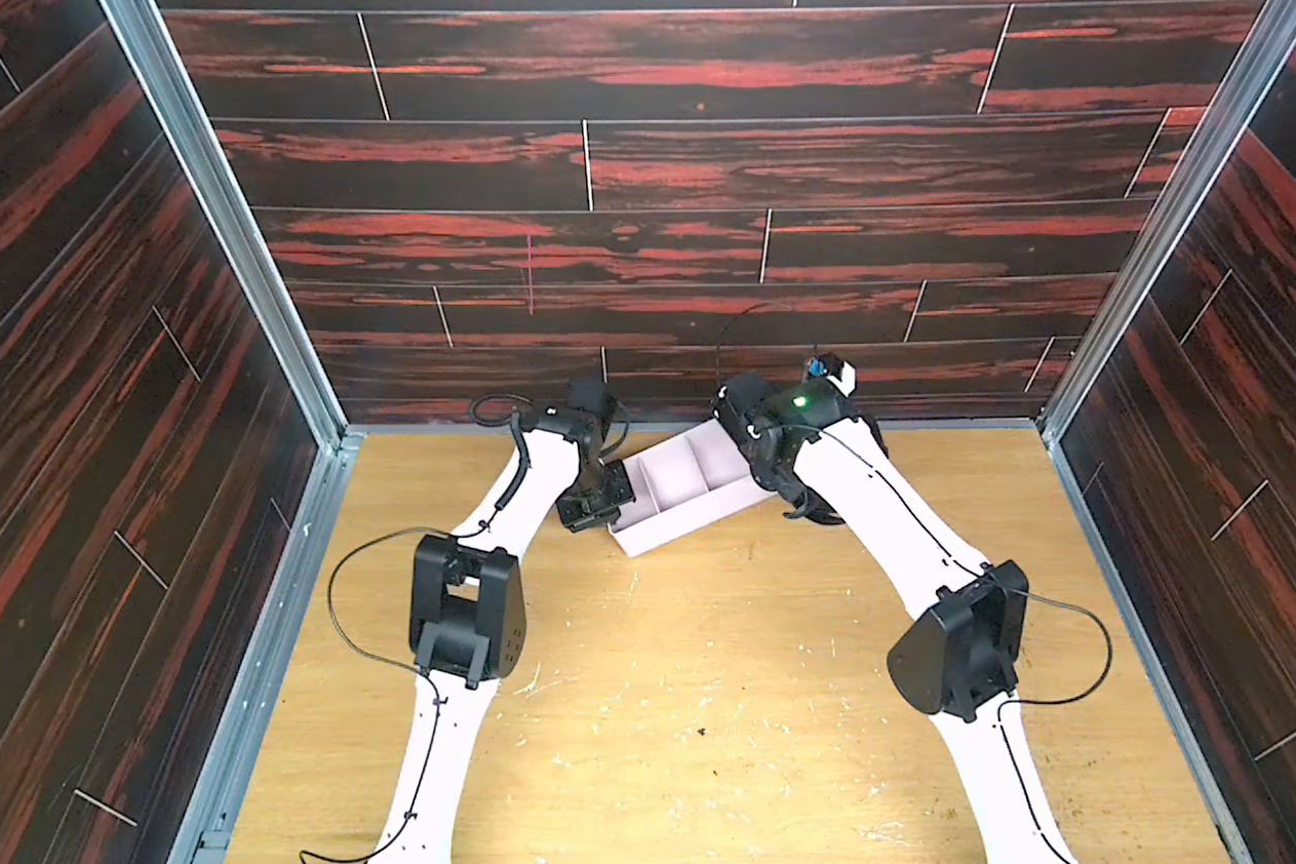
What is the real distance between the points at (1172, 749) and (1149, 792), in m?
0.073
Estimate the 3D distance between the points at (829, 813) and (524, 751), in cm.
36.0
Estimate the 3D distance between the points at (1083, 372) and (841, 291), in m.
0.418
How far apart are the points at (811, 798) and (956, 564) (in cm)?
39.8
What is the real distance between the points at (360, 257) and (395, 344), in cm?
14.8
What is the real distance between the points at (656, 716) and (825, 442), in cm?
43.4
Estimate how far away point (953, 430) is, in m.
1.219
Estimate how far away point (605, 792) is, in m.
0.869
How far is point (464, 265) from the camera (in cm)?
100.8
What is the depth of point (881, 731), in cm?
91.3
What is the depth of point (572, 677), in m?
0.951
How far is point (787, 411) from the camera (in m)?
0.681
